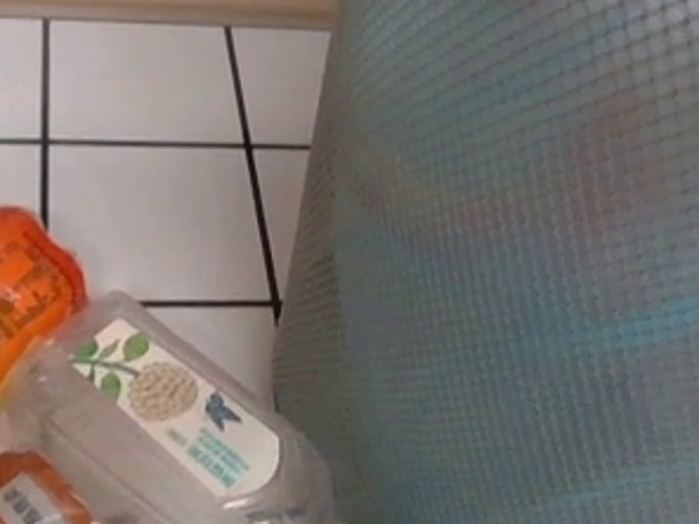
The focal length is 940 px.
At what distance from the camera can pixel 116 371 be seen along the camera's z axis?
29.6 centimetres

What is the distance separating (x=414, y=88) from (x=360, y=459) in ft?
0.443

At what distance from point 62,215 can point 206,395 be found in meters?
0.155

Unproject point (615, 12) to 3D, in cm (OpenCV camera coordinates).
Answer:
(4.4, -4.2, 16.9)

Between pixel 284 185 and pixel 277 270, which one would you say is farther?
pixel 284 185

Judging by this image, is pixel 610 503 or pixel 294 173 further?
pixel 294 173

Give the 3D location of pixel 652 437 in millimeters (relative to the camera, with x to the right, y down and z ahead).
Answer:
(69, 40, 221)

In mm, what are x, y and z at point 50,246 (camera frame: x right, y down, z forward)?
(-107, -6, 327)

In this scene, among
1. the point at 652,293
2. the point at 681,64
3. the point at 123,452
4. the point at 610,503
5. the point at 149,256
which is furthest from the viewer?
the point at 149,256

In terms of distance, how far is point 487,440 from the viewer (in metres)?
0.249

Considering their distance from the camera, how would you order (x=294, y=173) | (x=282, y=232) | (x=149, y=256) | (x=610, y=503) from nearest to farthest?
(x=610, y=503) → (x=149, y=256) → (x=282, y=232) → (x=294, y=173)

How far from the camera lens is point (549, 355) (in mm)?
220

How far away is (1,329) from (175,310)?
9.9 centimetres

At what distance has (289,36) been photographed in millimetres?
539

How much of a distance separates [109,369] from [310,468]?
7.3 cm

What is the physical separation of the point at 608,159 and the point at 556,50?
0.022 meters

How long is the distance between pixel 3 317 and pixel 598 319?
196 mm

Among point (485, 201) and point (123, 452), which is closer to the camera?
point (485, 201)

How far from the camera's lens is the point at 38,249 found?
0.323 metres

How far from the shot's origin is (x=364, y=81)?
0.767 ft

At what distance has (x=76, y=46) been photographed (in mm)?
494

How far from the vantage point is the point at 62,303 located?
12.71 inches

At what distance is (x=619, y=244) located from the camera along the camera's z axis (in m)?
0.191
